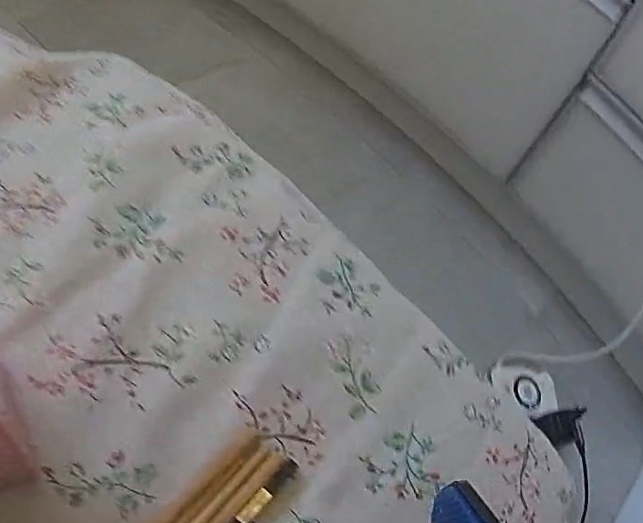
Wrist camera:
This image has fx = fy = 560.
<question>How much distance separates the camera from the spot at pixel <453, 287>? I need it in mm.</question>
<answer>735 millimeters</answer>
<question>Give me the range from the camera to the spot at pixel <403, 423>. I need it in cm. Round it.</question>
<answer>30 centimeters</answer>
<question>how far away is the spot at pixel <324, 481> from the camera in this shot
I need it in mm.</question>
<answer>268 millimeters</answer>
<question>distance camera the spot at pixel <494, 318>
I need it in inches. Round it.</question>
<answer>29 inches</answer>
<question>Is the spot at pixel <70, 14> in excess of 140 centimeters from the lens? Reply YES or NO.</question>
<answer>NO</answer>
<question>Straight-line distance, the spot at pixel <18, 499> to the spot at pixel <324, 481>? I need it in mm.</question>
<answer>150 millimeters</answer>
